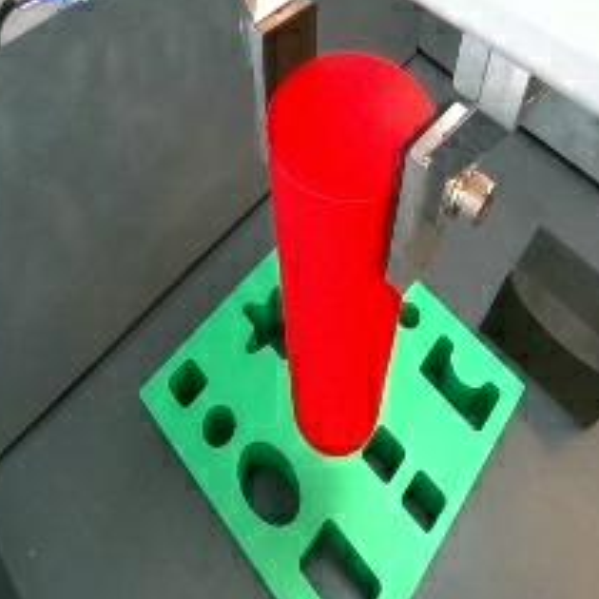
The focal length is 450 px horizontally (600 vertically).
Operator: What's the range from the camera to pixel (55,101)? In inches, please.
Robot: ~14.9 in
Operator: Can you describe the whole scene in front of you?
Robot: A metal gripper is holding a tall red cylinder upright above a green board. The board has cutouts of several shapes, including a star, an oval and some squares. It rests on a dark grey surface, with a dark block off to the right.
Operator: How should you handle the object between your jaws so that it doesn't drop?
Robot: Keep a firm, steady grip.
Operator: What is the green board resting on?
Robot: A dark grey surface.
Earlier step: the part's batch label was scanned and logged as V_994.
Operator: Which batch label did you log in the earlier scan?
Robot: The batch label logged was V_994.
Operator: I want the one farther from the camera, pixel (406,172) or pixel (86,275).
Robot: pixel (86,275)
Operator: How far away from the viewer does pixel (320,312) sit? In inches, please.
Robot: ~6.4 in
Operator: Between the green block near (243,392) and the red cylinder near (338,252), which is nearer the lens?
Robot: the red cylinder
